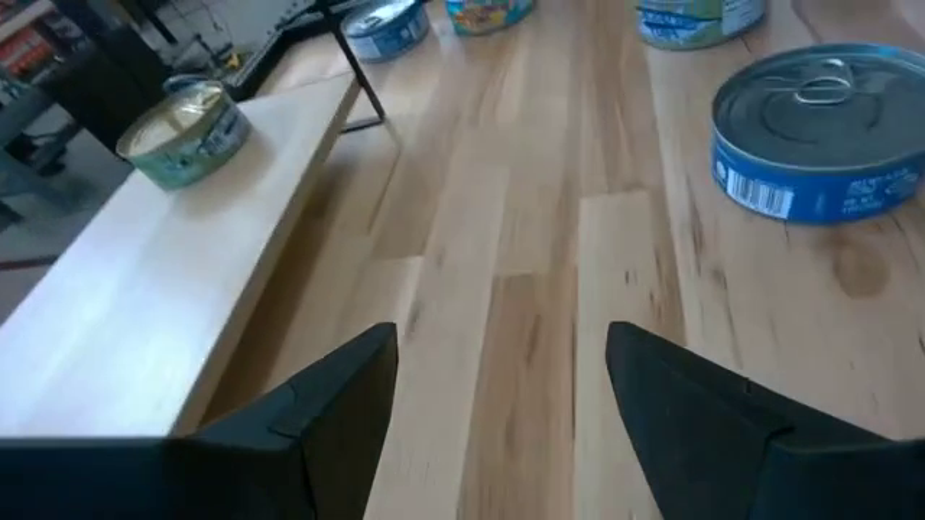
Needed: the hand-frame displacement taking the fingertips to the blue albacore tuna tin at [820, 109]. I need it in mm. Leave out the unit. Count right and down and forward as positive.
[+141, -50, +113]
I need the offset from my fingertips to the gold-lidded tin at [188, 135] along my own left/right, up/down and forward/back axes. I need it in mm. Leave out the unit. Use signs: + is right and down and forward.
[-201, -30, +232]
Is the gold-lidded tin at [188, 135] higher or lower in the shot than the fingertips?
higher
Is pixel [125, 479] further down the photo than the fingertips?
yes
